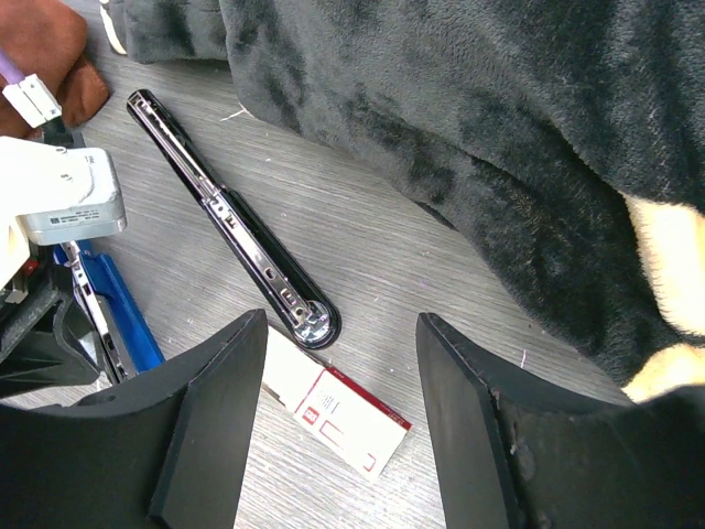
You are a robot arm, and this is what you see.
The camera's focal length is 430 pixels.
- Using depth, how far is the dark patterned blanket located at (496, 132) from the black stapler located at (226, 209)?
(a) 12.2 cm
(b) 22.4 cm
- b
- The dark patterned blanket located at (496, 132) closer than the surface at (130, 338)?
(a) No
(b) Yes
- b
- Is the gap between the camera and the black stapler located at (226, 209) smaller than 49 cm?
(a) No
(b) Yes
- b
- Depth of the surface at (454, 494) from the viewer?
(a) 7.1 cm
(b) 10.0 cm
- b
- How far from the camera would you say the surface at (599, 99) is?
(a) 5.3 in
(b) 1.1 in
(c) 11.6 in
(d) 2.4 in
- a
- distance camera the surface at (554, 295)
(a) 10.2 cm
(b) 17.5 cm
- b
